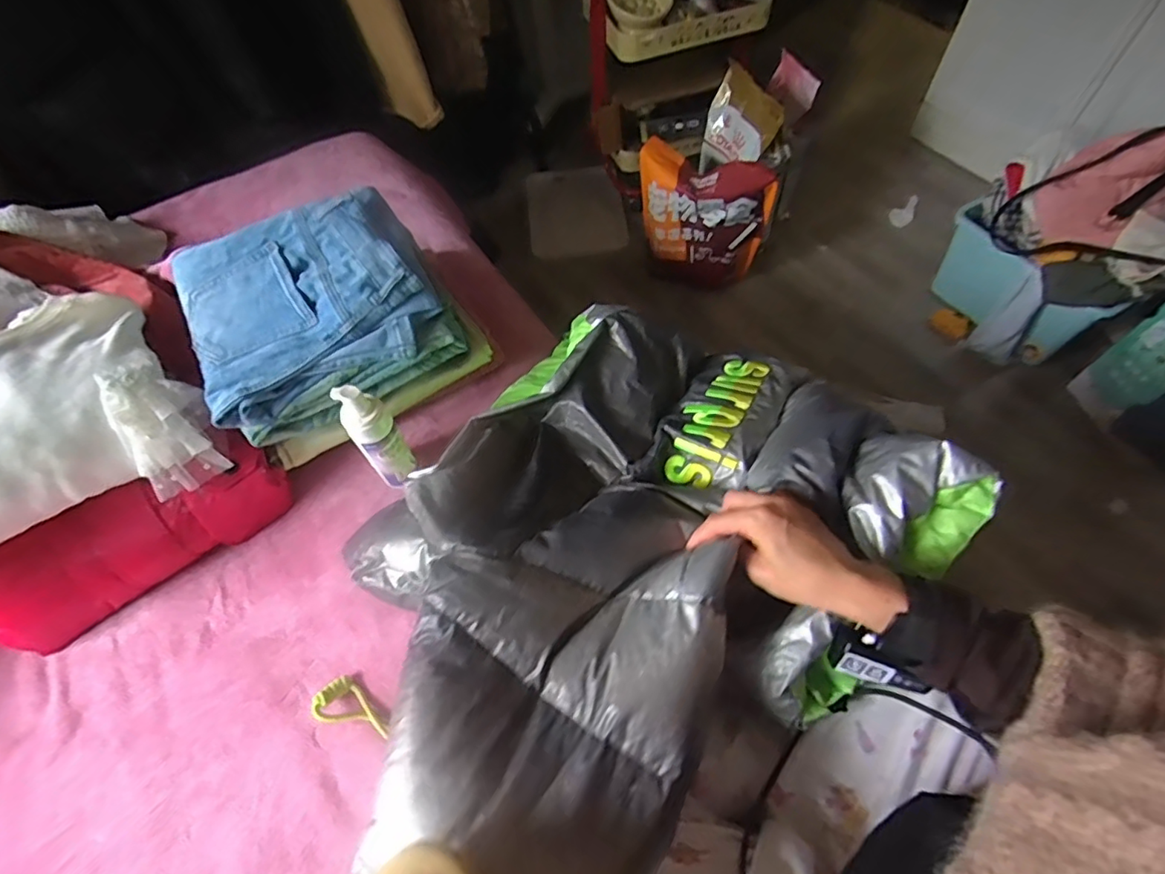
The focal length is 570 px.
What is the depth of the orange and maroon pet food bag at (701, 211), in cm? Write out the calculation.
Edge pixels: (651, 137), (740, 279)
True span ≈ 39.7 cm
Span in the image = √((740 − 651)² + (279 − 137)²) = 168 px
Distance from the camera = focal length × true span / span in the image = 570 × 39.7 / 168 = 134.7 cm
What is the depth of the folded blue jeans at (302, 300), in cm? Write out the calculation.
Edge pixels: (197, 360), (424, 265)
True span ≈ 28.3 cm
Span in the image = √((424 − 197)² + (360 − 265)²) = 246 px
Distance from the camera = focal length × true span / span in the image = 570 × 28.3 / 246 = 65.6 cm
